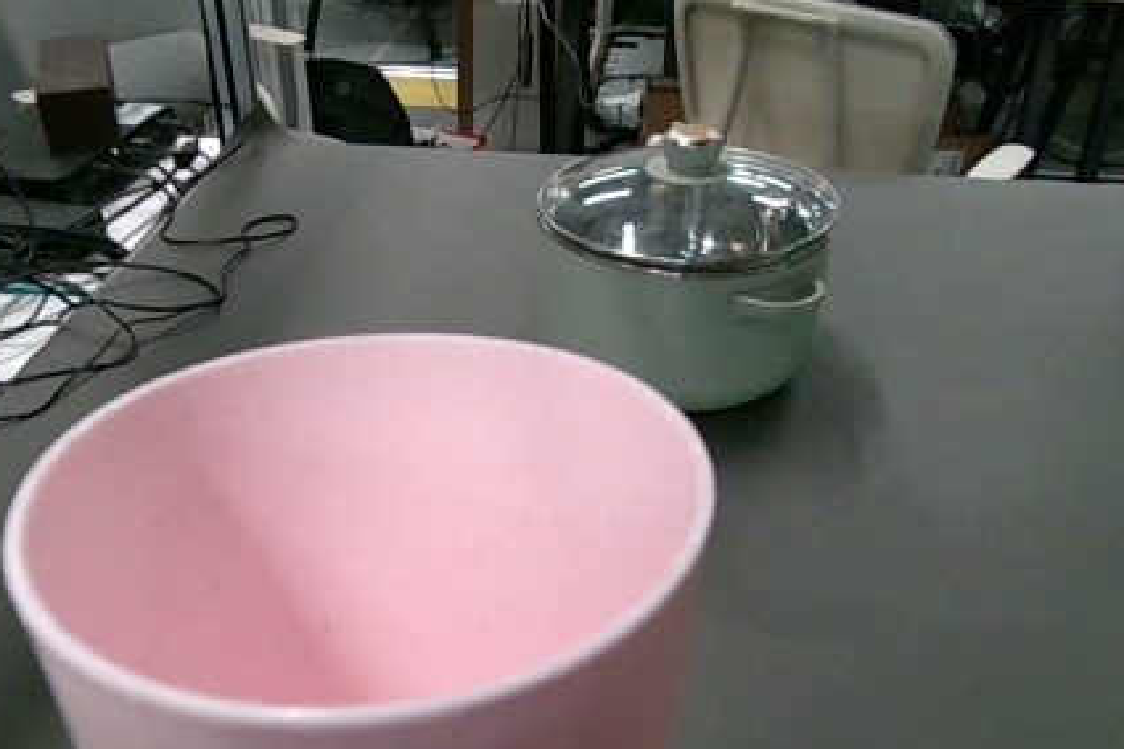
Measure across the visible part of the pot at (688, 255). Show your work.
Actual size ≈ 23.3 cm
Edge pixels: (538, 204), (815, 316)
Apparent size = √((815 - 538)² + (316 - 204)²) = 299 px
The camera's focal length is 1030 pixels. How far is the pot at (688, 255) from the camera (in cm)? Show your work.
Depth = focal length × actual size / apparent size = 1030 × 23.3 / 299 = 80.3 cm
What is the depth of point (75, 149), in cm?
117.7
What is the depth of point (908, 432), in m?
0.821
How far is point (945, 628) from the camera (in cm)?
65.6
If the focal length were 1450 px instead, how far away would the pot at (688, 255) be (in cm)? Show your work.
Depth = focal length × actual size / apparent size = 1450 × 23.3 / 299 = 113.0 cm
